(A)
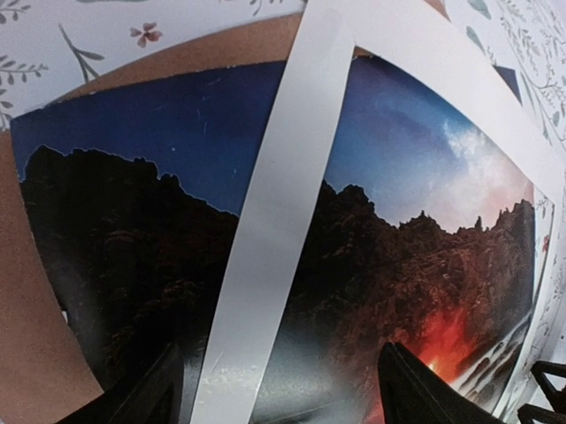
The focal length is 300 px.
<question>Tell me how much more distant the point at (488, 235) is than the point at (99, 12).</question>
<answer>0.074 meters</answer>
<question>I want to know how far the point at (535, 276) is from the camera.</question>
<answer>0.198 meters</answer>
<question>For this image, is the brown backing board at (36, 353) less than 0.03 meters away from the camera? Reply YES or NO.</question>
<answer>NO</answer>
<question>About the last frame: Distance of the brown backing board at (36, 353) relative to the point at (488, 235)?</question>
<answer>0.237 meters</answer>
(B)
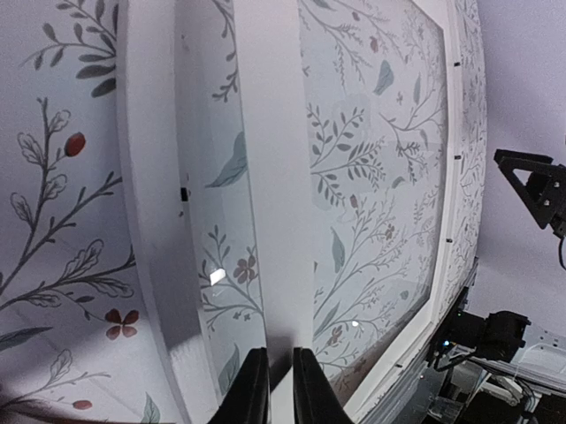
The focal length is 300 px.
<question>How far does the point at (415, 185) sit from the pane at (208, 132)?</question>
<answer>0.198 meters</answer>
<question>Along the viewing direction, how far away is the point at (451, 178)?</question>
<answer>0.310 meters</answer>
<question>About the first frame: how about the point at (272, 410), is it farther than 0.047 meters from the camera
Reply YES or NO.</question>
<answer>YES</answer>
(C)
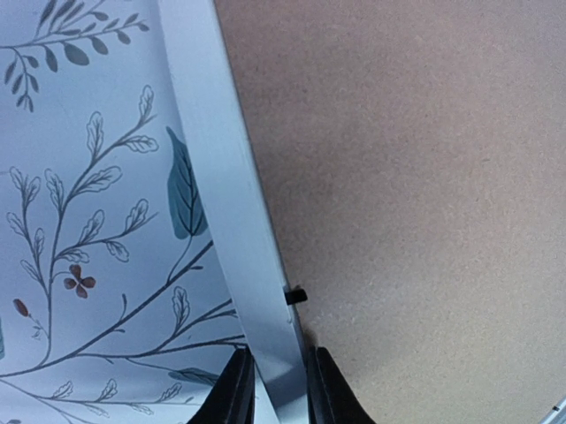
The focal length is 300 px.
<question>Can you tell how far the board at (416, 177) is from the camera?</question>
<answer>0.098 meters</answer>
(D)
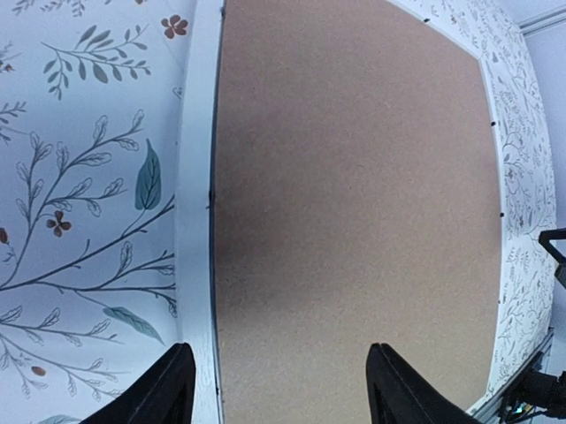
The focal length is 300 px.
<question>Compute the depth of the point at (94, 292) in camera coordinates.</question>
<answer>0.123 meters</answer>
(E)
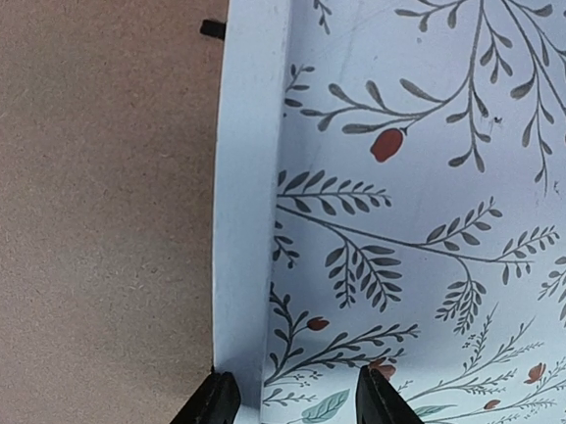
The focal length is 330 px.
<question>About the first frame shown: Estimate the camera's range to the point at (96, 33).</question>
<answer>0.081 meters</answer>
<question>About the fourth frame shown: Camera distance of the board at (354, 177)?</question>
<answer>0.179 meters</answer>
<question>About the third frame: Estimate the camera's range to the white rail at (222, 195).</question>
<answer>0.086 meters</answer>
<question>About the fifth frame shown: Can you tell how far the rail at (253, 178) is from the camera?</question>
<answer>0.080 meters</answer>
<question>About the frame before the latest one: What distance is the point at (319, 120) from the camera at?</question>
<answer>0.182 meters</answer>
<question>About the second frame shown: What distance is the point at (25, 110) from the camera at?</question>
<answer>0.063 meters</answer>
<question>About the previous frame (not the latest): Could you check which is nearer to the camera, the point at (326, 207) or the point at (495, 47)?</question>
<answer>The point at (326, 207)</answer>
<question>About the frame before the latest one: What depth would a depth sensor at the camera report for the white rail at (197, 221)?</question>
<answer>0.148 meters</answer>
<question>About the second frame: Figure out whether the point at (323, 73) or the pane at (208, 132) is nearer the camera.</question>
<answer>The pane at (208, 132)</answer>
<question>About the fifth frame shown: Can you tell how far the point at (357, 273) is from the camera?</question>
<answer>0.100 meters</answer>
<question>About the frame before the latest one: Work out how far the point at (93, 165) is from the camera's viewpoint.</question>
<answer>0.126 meters</answer>
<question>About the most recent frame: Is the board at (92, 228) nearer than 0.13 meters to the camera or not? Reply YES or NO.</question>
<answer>YES</answer>
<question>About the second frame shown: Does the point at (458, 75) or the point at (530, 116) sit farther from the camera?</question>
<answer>The point at (530, 116)</answer>
